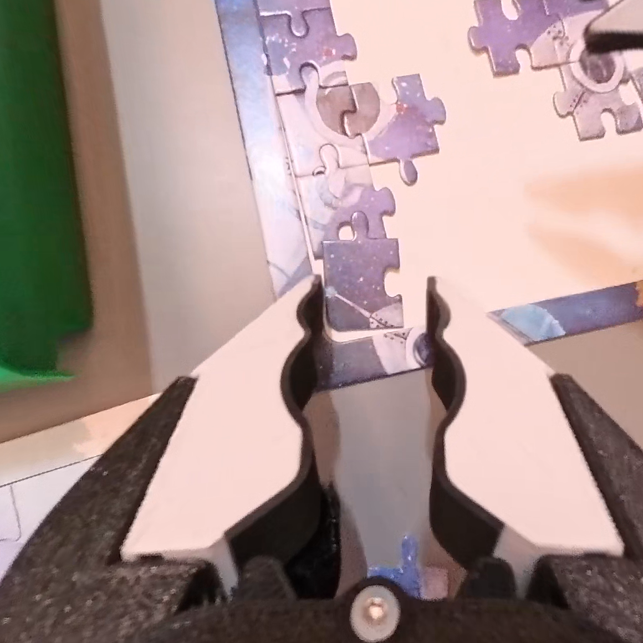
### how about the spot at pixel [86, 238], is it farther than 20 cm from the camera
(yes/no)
no

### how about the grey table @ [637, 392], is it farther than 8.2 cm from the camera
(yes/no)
yes

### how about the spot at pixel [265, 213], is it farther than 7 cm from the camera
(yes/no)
yes

